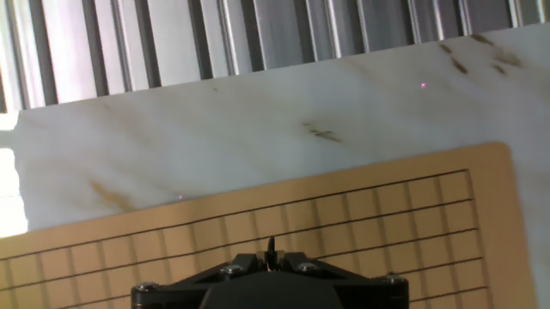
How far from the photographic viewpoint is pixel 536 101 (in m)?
0.298

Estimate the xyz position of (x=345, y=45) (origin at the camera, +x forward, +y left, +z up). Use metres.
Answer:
(0.301, -0.053, 0.082)

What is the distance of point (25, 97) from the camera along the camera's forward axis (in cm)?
30.0

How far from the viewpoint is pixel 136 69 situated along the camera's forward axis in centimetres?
30.1

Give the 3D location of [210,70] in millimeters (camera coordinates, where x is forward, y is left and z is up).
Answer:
(301, 52, 62)

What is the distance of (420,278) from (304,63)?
0.186 metres

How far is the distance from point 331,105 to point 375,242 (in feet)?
0.360

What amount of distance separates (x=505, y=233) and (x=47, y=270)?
0.348 m

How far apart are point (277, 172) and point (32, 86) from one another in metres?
0.200

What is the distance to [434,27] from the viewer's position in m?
0.301

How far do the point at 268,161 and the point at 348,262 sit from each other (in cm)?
9.7

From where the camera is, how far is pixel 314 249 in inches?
11.60

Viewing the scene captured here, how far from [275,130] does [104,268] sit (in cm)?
16.6

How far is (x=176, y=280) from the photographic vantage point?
294 mm

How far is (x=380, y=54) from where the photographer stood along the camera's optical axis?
0.980 feet

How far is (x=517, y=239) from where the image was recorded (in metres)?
0.295

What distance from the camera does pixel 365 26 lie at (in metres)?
0.301

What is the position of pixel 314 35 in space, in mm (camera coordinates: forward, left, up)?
(301, -28, 90)
